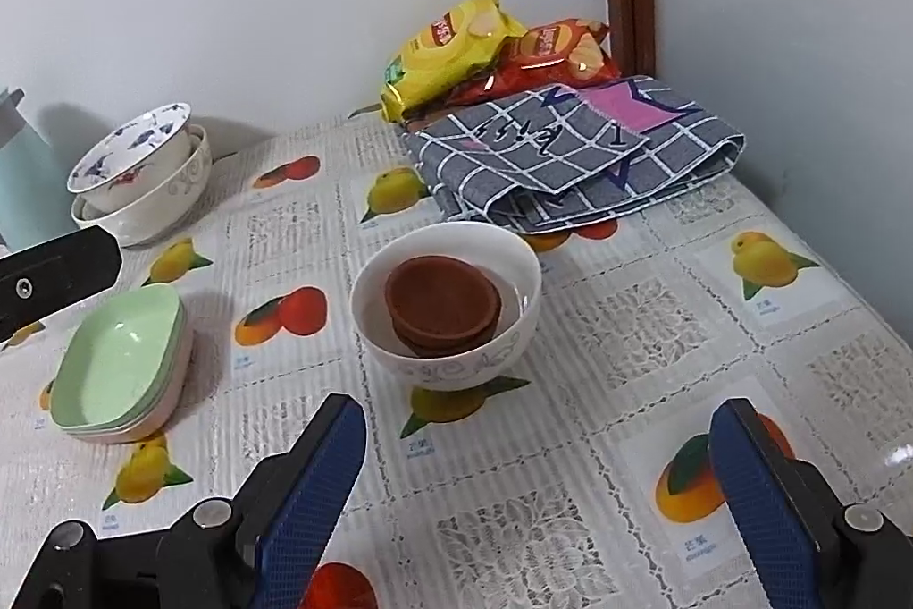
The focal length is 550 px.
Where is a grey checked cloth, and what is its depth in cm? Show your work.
Location: (554, 156)
Edge pixels: (429, 189), (719, 118)
Size in the image = √((719 - 429)² + (189 - 118)²) = 299 px
True size ≈ 26.8 cm
Distance = focal length · true size / size in the image = 550 · 26.8 / 299 = 49.3 cm
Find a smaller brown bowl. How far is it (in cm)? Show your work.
Location: (445, 306)
Edge pixels: (391, 317), (497, 289)
Size in the image = √((497 - 391)² + (317 - 289)²) = 110 px
True size ≈ 7.0 cm
Distance = focal length · true size / size in the image = 550 · 7.0 / 110 = 35.0 cm
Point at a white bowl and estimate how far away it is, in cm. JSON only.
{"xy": [484, 245], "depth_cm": 37.6}
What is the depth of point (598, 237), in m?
0.44
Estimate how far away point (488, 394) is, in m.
0.34
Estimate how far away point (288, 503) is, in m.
0.08
